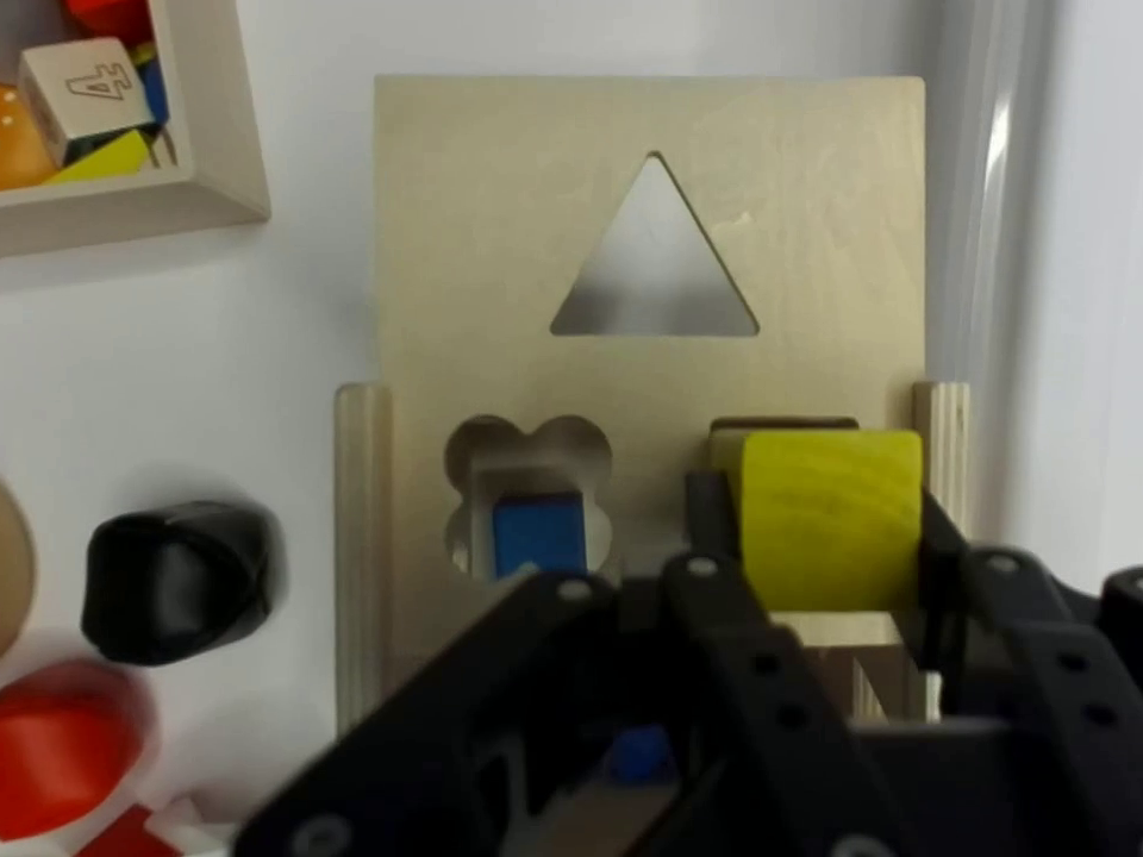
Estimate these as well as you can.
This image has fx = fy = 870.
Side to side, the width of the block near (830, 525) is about 3.0cm.
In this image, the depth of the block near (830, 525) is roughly 14.3cm.
